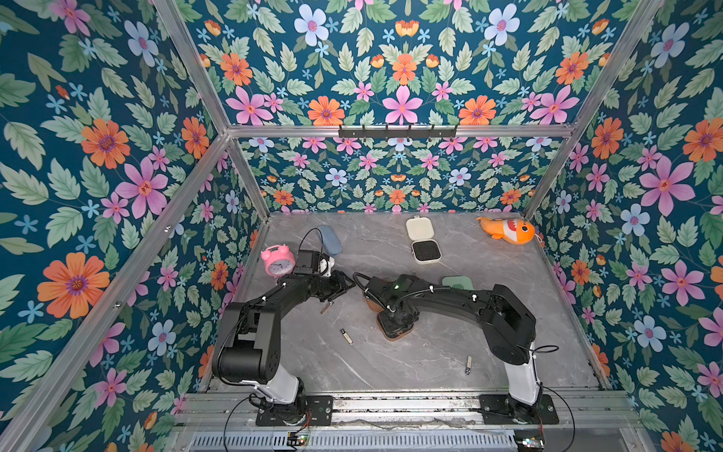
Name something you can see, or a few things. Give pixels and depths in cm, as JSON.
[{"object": "cream clipper case", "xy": [426, 249], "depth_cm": 109.8}, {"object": "small cream nail clipper", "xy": [350, 340], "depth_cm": 87.5}, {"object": "orange clownfish plush toy", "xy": [513, 231], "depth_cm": 106.5}, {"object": "aluminium front rail", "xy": [191, 410], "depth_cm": 76.6}, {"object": "black hook rail", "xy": [409, 133], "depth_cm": 93.6}]
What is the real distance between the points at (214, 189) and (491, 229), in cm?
104.1
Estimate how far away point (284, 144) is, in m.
1.002
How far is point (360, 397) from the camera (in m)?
0.785
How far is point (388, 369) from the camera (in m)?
0.828
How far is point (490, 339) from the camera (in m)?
0.500
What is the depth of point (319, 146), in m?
1.015
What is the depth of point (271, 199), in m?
1.211
